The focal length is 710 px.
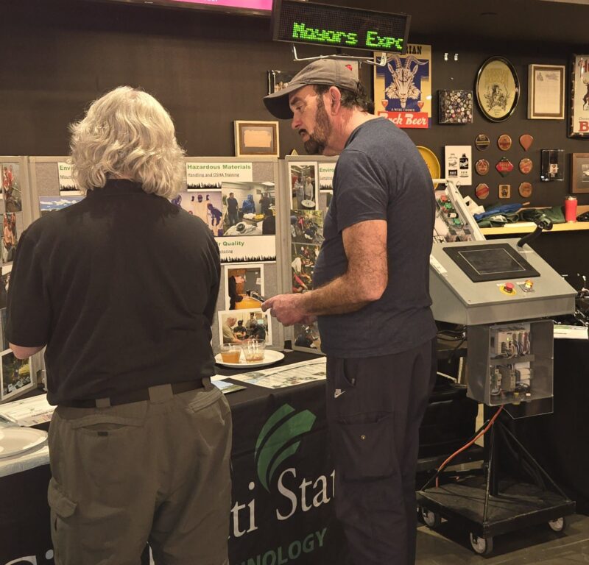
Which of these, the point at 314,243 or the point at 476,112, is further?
the point at 476,112

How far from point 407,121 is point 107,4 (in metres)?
2.32

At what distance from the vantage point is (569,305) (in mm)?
2682

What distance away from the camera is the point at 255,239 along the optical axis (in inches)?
107

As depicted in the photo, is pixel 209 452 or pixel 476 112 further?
pixel 476 112

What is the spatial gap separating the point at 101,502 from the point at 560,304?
74.1 inches

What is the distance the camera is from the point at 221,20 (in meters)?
4.52

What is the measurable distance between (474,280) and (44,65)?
9.26 feet

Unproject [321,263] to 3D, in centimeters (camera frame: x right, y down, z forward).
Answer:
(8, -5, 203)

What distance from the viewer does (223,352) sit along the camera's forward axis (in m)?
2.63

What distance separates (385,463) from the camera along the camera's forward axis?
193cm

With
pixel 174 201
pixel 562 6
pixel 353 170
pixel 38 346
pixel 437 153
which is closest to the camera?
pixel 38 346

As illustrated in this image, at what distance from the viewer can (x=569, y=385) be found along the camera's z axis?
302 centimetres

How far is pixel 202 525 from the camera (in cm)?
156

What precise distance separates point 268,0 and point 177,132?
3.35 feet

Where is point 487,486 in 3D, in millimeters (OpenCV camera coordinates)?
(758, 802, 2797)

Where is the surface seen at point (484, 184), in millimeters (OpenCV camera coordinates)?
(1505, -777, 5637)

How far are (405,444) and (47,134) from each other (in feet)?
9.90

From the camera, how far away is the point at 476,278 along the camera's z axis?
8.59 feet

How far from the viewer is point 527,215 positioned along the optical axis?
5.55m

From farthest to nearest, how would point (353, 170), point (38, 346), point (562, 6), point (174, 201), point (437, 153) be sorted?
point (437, 153), point (562, 6), point (174, 201), point (353, 170), point (38, 346)

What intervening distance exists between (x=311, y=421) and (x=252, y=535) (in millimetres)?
412
